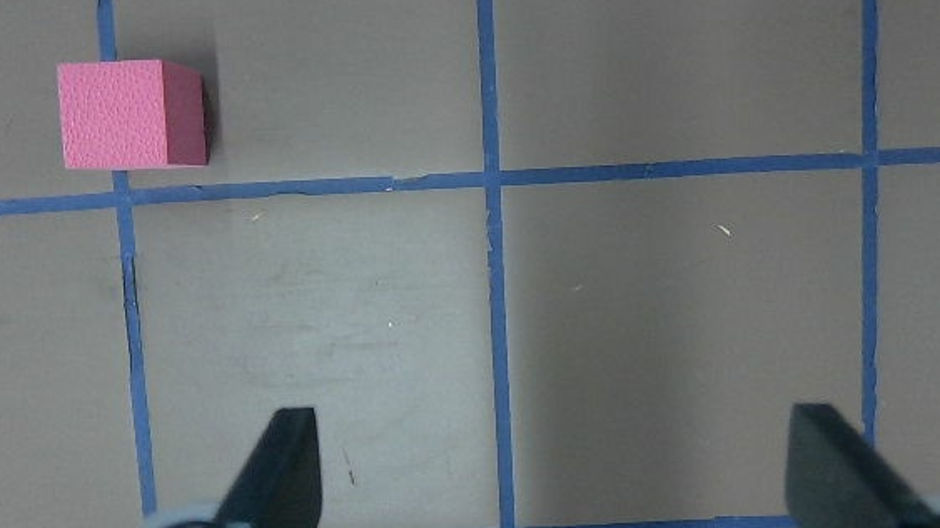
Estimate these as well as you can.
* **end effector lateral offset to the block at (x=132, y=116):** Left: 22.2cm
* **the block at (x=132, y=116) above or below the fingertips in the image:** Above
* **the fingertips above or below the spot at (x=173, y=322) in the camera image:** Below
